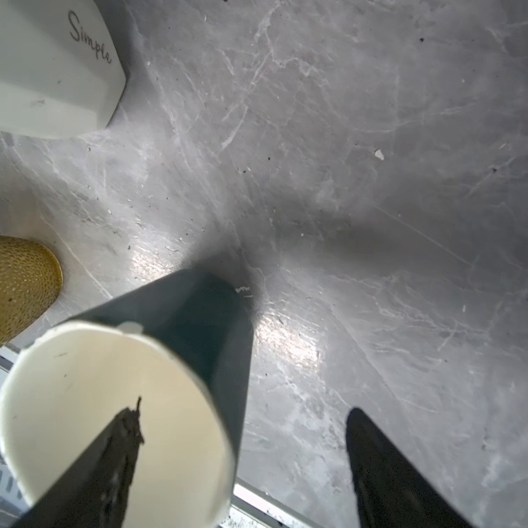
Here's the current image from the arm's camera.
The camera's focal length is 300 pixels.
Should you shift left or right to be lined up with the tall white mug at (x=3, y=64)? Reply in plain English. Left!
Along the viewing direction, how far away is the tall white mug at (x=3, y=64)? Reply in plain English. Somewhere near 10.3 cm.
